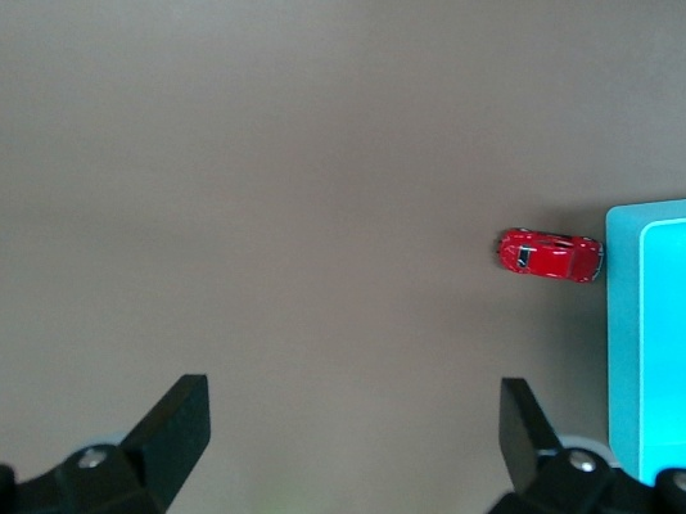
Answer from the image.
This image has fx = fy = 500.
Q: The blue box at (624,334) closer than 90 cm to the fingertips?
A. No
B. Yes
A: B
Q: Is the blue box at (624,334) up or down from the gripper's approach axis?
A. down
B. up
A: A
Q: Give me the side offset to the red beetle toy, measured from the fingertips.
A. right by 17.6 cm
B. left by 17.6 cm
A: A
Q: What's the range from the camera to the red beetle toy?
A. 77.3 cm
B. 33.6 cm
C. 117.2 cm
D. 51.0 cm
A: D
